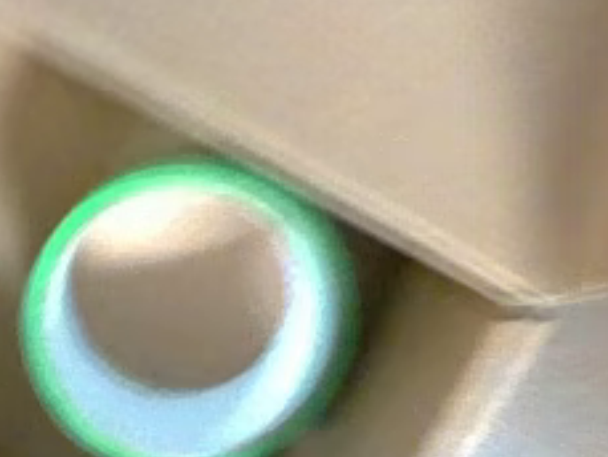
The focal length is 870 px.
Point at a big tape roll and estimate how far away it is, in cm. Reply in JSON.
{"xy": [187, 320], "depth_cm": 30.5}
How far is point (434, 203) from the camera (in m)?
0.219
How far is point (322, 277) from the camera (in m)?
0.280
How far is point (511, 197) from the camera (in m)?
0.229
